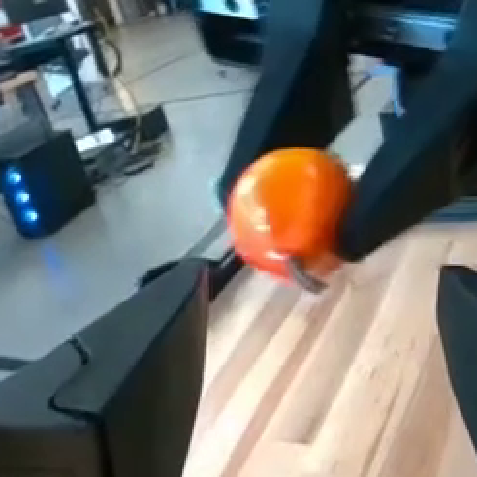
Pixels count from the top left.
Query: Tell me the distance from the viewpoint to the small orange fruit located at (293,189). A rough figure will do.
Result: 5 inches
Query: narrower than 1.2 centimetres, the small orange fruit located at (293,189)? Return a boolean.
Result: false
